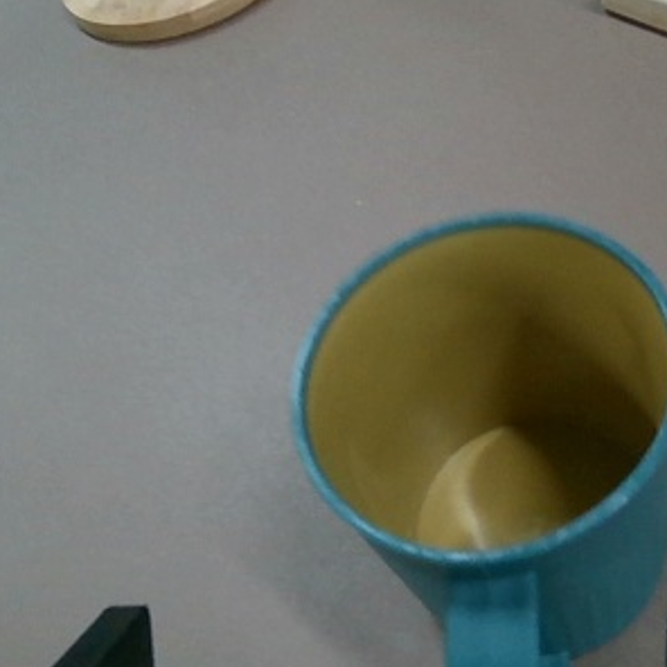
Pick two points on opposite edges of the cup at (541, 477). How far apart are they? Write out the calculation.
Real size ≈ 11.4 cm
Endpoints: (404, 242), (628, 625)
Size in the image = √((628 − 404)² + (625 − 242)²) = 444 px
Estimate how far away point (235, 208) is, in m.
0.363
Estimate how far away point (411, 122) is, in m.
0.372
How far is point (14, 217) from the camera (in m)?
0.387
